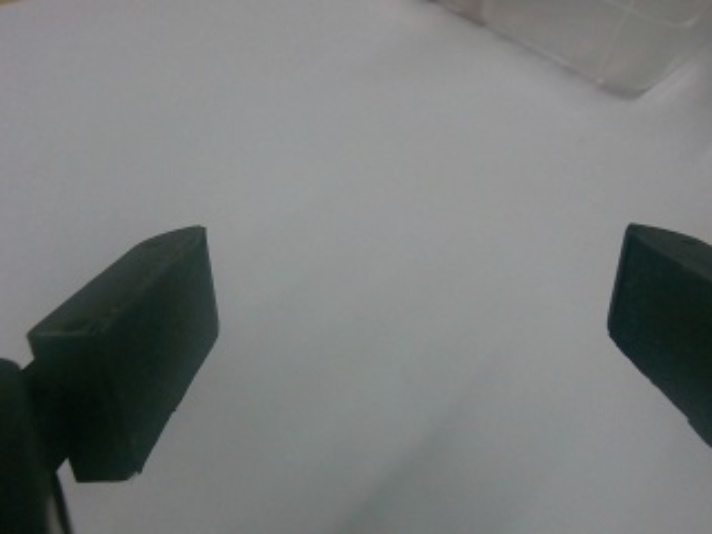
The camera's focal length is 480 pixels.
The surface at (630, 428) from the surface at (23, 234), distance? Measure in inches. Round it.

Roughly 10 inches in a straight line.

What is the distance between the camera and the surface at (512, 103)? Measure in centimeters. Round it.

Maybe 31 centimeters.

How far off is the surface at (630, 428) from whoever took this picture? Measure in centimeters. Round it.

18 centimeters.

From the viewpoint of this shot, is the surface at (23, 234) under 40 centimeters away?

Yes

